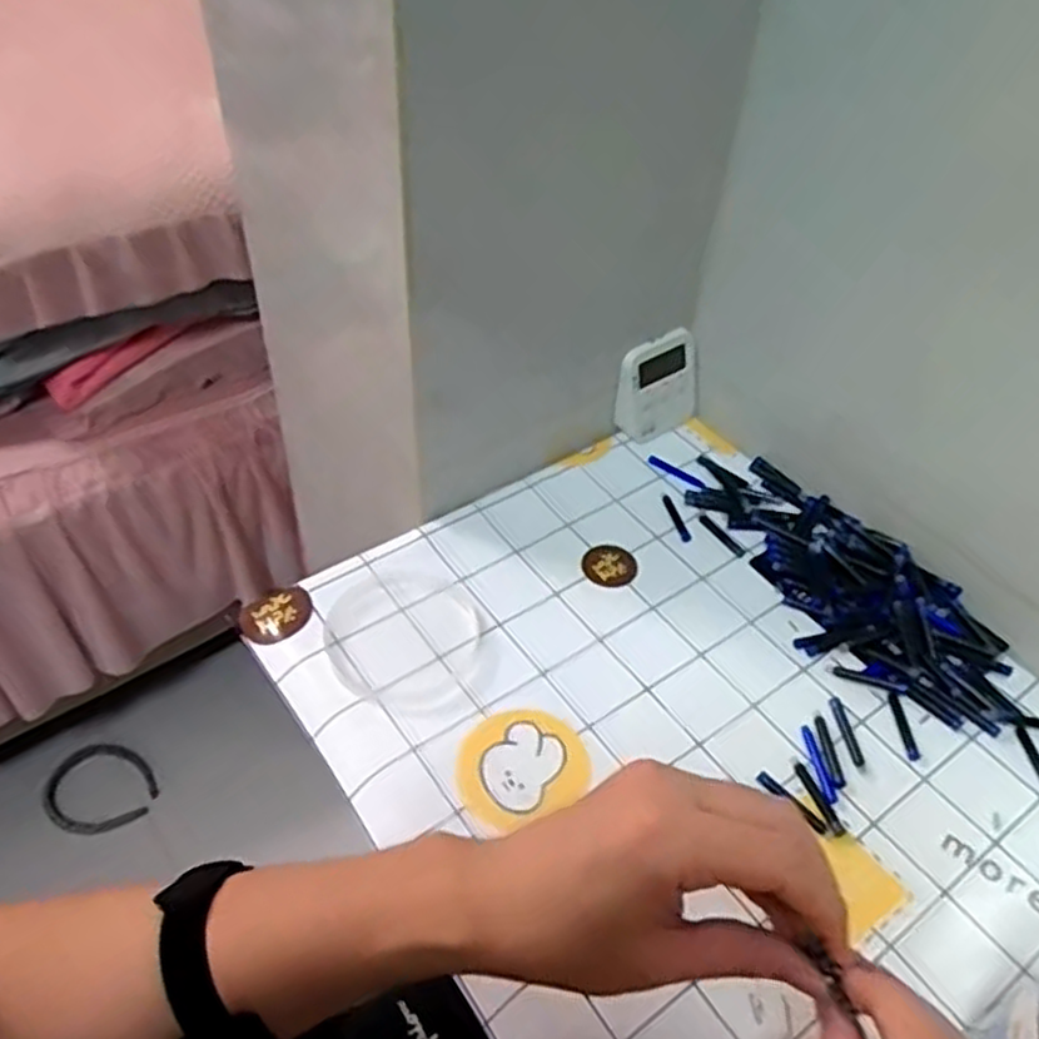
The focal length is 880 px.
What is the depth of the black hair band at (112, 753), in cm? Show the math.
Endpoints: (42, 789), (159, 789)
Actual span ≈ 17.0 cm
Span in pixels = 159 - 42 = 117 px
Depth = focal length · actual span / span in pixels = 880 · 17.0 / 117 = 127.9 cm
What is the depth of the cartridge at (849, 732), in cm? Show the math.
Endpoints: (833, 696), (861, 768)
Actual span ≈ 4.8 cm
Span in pixels = √((861 - 833)² + (768 - 696)²) = 77 px
Depth = focal length · actual span / span in pixels = 880 · 4.8 / 77 = 54.9 cm
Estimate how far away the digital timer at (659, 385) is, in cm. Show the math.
Endpoints: (656, 338), (656, 436)
Actual span ≈ 8.2 cm
Span in pixels = 436 - 338 = 98 px
Depth = focal length · actual span / span in pixels = 880 · 8.2 / 98 = 73.6 cm
